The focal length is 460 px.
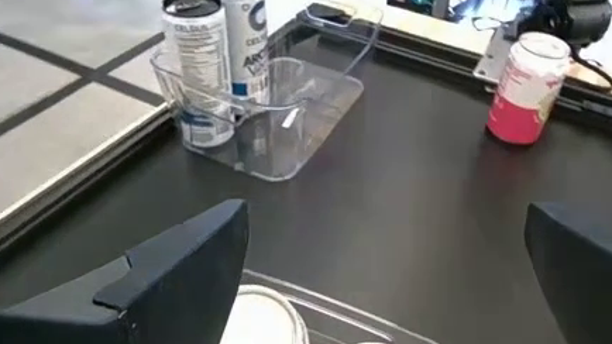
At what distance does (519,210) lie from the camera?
0.480 metres

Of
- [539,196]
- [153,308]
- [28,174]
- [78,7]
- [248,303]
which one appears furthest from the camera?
[78,7]

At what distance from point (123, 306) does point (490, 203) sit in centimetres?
48.2

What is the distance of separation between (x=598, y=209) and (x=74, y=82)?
82.48 inches

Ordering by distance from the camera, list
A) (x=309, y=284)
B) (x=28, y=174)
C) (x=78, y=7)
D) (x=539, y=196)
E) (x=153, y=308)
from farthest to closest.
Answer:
(x=78, y=7), (x=28, y=174), (x=539, y=196), (x=309, y=284), (x=153, y=308)

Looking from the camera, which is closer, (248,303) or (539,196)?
(248,303)

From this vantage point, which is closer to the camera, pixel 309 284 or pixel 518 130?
pixel 309 284

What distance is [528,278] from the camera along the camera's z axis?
41.7cm

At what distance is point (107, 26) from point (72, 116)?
0.715 metres

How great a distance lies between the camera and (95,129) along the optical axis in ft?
6.010

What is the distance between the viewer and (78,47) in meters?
2.213

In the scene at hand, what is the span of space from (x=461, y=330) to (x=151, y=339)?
0.362 meters

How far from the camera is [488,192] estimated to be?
0.499 metres

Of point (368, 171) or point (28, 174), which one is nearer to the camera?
point (368, 171)

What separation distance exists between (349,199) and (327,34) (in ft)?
1.156

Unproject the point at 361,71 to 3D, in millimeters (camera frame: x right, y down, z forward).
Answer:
(85, -153, 680)

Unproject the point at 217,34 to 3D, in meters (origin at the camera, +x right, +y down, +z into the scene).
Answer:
(-0.082, -0.130, 0.431)

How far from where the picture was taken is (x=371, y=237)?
449mm

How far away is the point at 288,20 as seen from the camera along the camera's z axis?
2.386 ft

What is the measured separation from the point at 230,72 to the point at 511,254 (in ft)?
1.112

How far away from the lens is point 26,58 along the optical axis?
7.130 feet

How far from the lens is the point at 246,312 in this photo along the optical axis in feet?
0.815

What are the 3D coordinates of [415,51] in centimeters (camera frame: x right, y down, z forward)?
(18.0, -19.8, 72.6)
